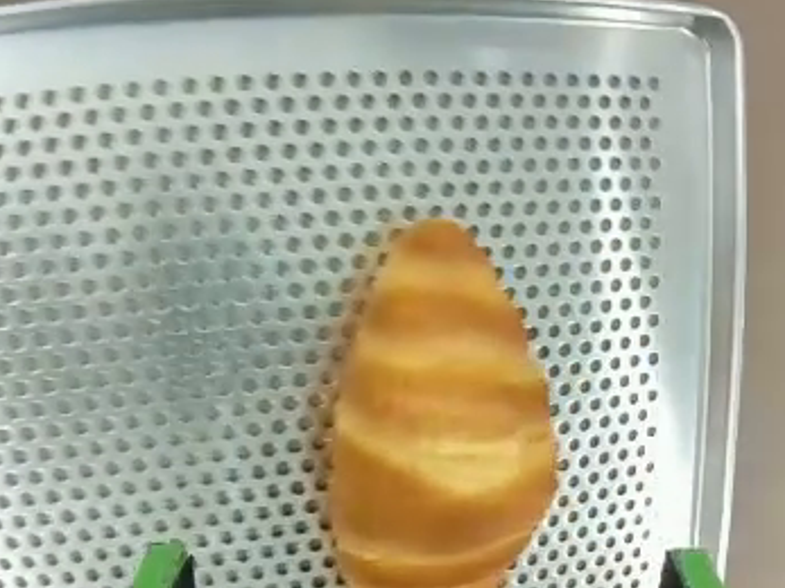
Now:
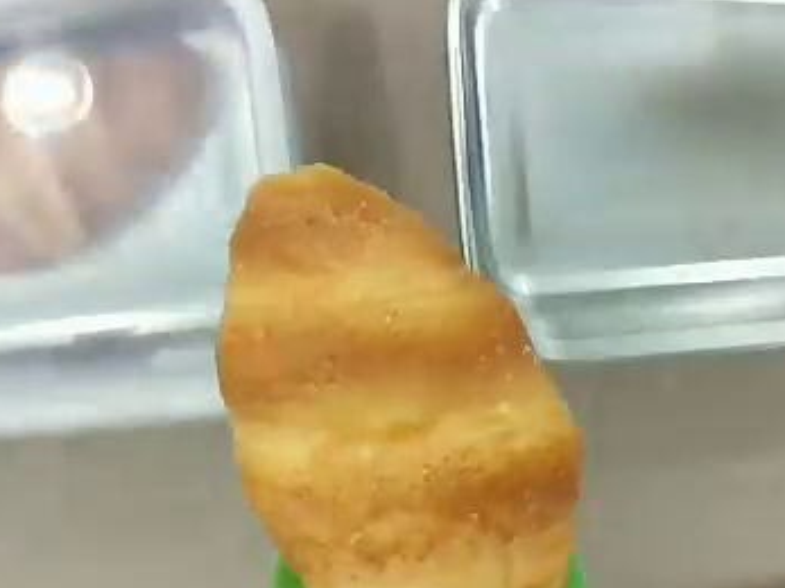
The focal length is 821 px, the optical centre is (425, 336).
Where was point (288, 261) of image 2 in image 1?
moved
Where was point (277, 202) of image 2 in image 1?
moved
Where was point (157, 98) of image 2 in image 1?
out of view
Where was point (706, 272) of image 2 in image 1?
out of view
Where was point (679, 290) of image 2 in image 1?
out of view
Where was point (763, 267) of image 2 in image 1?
out of view
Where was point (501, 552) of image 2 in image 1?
moved
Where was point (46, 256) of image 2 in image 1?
out of view
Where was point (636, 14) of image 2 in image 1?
out of view
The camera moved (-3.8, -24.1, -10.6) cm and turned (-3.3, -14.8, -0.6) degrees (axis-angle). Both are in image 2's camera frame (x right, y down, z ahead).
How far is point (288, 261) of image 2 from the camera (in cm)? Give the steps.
In image 1: it moved, so can't triangulate
Depth ≈ 11.2 cm
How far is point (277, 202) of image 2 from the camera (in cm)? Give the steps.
In image 1: it moved, so can't triangulate
Depth ≈ 11.6 cm
